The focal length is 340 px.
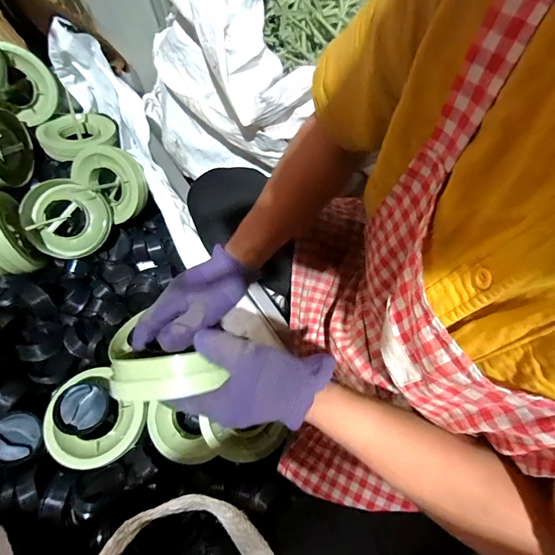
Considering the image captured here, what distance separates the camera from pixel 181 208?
22.64 inches

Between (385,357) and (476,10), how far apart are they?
218 mm

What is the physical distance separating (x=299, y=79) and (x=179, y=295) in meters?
0.34

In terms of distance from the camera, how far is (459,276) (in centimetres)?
21.1

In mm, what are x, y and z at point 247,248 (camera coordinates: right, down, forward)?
(-28, -28, 339)

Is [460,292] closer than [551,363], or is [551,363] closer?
[551,363]

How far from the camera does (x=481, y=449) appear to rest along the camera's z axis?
0.824 feet

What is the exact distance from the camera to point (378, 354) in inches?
14.61

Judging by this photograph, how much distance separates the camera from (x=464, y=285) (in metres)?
0.21

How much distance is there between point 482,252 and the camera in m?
0.19

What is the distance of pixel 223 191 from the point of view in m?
0.48

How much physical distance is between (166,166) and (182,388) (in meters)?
0.45

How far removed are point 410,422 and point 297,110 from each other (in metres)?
0.44

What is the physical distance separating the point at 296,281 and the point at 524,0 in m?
0.35

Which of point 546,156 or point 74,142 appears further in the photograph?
point 74,142

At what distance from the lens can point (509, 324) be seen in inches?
7.09

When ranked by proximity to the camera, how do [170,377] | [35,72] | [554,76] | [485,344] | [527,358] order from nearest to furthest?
[554,76], [527,358], [485,344], [170,377], [35,72]

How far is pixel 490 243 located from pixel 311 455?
33.2 cm

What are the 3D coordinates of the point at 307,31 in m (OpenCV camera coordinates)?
(0.054, -0.434, 0.594)

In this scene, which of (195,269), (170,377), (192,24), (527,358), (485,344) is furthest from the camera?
(192,24)

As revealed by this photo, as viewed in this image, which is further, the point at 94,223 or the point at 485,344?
the point at 94,223

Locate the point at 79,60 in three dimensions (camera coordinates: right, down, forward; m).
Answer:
(-0.353, -0.389, 0.625)

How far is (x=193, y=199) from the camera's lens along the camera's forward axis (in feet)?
1.61
